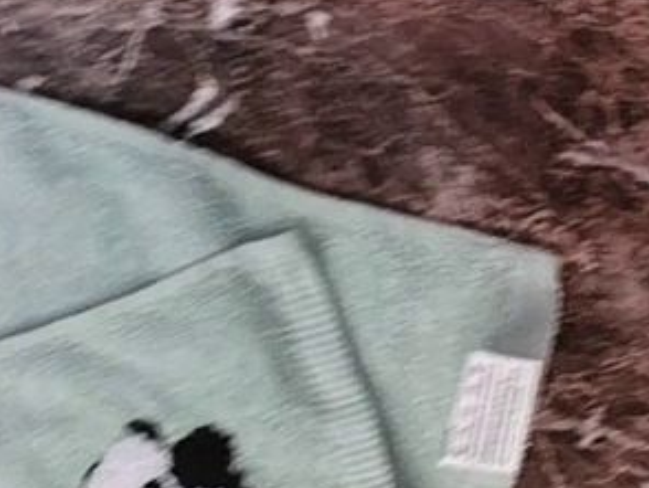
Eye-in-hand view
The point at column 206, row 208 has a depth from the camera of 23 centimetres.
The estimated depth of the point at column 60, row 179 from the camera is 24 centimetres.
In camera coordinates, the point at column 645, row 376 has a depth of 21 centimetres.
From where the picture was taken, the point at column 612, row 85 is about 21 centimetres away.
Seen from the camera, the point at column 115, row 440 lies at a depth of 23 centimetres.
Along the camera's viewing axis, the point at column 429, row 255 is 22 centimetres out.
